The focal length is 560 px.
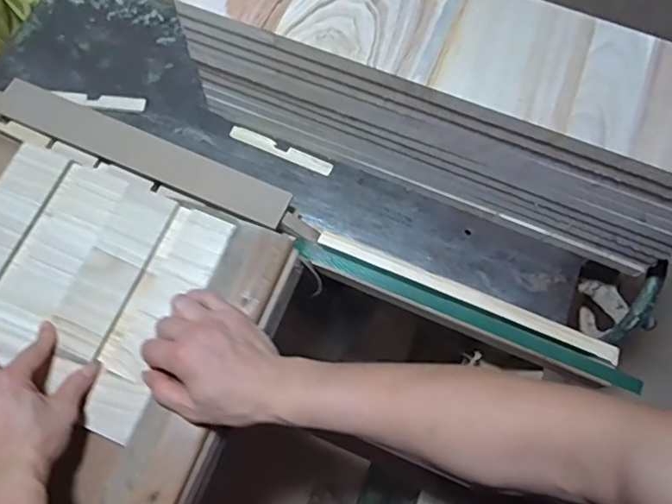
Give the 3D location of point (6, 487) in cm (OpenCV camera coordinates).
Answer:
(-25.6, 18.3, 41.5)

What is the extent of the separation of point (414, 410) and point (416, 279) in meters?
0.208

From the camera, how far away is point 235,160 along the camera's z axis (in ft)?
2.296

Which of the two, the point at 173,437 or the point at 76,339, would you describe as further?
the point at 76,339

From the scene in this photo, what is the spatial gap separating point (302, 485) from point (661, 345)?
1147 mm

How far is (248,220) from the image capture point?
0.609 meters

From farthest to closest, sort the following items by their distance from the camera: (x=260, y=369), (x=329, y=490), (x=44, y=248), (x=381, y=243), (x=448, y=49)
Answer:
(x=329, y=490)
(x=381, y=243)
(x=44, y=248)
(x=448, y=49)
(x=260, y=369)

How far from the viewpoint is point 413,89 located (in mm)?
524

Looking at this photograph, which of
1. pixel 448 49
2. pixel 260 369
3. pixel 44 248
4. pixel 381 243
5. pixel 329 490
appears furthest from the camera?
pixel 329 490

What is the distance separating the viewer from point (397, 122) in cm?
58.5

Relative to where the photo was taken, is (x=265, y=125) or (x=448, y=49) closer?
(x=448, y=49)

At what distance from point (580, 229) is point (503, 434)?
1.072 ft

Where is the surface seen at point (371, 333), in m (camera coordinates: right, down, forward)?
(0.069, 0.162, 1.117)

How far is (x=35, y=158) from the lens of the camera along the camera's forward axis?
62.7 cm

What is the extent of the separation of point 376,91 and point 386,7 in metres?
0.080

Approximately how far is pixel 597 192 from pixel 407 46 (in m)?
0.241

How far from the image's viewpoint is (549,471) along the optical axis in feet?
1.341

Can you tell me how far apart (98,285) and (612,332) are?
63.3cm

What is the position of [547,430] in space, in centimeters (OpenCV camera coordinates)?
(14.7, 12.5, 40.3)

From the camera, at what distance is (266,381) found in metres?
0.471

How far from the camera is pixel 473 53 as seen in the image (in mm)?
533

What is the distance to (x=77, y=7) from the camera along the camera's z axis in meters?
0.764

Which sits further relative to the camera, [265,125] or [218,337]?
[265,125]
